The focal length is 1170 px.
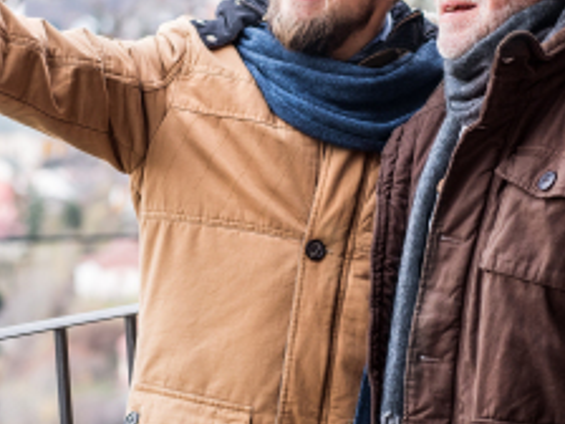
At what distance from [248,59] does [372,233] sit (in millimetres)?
380

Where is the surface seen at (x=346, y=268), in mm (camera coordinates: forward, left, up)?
(1923, -106, -92)

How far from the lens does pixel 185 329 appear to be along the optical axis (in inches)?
76.7

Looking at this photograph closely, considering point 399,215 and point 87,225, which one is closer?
point 399,215

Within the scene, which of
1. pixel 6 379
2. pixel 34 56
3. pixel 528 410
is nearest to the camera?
pixel 528 410

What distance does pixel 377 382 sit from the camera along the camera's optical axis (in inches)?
72.7

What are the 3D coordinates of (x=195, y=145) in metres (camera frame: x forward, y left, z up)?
(1.99, 0.15, 0.11)

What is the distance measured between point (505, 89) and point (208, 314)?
627 mm

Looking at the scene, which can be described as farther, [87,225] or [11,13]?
[87,225]

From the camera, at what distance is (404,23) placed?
2.14m

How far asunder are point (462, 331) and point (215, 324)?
44cm

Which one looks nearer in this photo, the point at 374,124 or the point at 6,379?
the point at 374,124

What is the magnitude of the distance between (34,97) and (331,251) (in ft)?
1.79

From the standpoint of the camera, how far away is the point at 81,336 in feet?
55.9

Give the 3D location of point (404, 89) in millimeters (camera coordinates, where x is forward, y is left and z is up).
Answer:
(2020, -213, 213)

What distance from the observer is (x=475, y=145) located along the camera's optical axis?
5.52 feet

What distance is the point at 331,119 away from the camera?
6.37 feet

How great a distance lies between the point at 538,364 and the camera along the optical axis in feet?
5.23

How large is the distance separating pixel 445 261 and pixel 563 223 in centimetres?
19

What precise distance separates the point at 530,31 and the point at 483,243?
0.32m

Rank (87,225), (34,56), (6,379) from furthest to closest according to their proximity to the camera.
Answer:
(6,379)
(87,225)
(34,56)

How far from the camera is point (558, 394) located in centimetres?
160

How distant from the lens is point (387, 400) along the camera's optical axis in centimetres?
179
